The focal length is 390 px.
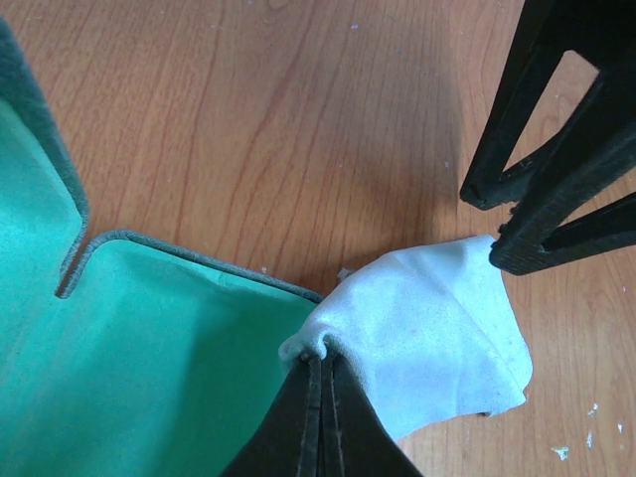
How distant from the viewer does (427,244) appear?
0.15 meters

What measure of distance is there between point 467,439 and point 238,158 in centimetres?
12.7

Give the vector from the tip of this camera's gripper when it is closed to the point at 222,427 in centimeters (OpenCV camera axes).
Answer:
(-2.7, 1.7, 1.1)

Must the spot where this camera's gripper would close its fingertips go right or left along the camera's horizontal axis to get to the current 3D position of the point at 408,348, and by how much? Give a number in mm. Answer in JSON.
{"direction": "right", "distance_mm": 26}

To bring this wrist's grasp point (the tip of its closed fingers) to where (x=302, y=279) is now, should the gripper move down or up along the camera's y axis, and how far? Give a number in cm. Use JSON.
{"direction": "up", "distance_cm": 2.2}

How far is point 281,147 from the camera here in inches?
5.59

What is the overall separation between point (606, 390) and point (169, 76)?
0.22 meters

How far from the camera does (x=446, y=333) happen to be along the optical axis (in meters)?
0.12

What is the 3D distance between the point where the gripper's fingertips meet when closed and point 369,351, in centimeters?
1.7

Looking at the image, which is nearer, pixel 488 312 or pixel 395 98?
pixel 488 312

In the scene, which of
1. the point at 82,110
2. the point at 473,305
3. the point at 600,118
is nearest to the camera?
the point at 600,118

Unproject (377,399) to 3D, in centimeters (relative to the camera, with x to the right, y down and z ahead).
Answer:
(1.8, 4.7, 11.4)

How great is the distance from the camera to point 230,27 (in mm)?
149

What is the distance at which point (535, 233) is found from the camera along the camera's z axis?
0.11 meters

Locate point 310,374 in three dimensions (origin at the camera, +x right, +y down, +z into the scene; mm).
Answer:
(-1, 28, 82)

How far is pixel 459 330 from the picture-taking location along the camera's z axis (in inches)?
4.95

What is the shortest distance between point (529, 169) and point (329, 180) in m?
0.07

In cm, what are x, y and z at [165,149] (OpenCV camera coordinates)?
(-4.8, -2.9, 12.5)

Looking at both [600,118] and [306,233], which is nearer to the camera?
[600,118]

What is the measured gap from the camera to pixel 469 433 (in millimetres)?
137

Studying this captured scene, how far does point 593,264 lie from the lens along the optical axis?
0.19 meters

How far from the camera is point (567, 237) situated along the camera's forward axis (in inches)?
4.70

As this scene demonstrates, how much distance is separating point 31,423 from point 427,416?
111 mm

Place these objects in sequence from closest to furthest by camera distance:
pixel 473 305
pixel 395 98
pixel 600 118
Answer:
pixel 600 118
pixel 473 305
pixel 395 98

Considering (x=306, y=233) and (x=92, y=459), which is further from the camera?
(x=306, y=233)

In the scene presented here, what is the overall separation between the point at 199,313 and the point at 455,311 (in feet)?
0.27

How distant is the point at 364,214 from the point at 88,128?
9.6cm
